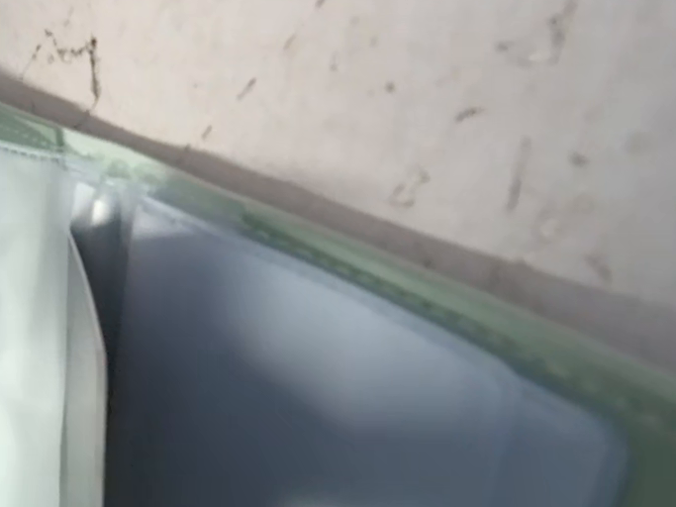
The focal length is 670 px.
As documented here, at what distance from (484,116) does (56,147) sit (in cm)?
7.7

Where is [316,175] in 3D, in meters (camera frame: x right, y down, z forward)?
(-0.004, -0.010, 0.094)

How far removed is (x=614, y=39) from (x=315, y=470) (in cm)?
5.8

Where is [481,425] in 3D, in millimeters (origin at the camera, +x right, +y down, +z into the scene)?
(14, 17, 85)

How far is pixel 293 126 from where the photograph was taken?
9.4cm

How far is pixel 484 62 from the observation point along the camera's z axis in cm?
8.1

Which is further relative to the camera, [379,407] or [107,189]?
[107,189]

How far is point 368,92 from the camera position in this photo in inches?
3.46

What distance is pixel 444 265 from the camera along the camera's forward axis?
8.8 cm

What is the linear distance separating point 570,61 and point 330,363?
42 millimetres

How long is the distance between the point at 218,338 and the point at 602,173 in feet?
0.171

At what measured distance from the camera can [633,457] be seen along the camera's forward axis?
0.080 metres

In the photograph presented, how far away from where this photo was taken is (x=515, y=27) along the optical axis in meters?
0.079

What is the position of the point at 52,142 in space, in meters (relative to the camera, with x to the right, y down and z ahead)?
(-0.054, -0.020, 0.120)

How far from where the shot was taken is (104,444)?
0.393ft

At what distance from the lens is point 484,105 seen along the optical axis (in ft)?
0.270

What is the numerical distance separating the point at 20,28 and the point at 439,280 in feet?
0.299

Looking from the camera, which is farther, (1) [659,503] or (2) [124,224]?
(2) [124,224]

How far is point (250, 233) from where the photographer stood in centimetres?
9.9

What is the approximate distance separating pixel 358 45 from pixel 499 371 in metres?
0.038
